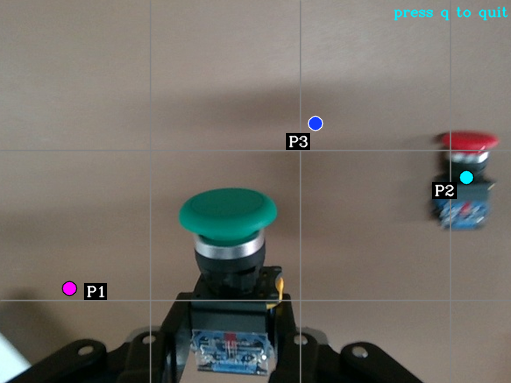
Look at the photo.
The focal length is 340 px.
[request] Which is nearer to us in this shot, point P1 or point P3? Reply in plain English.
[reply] In this photo, of point P1 and point P3, the one closer to the camera is point P3.
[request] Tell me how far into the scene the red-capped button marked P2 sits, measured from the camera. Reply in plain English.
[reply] Along the camera's viewing axis, the red-capped button marked P2 is 26.9 cm out.
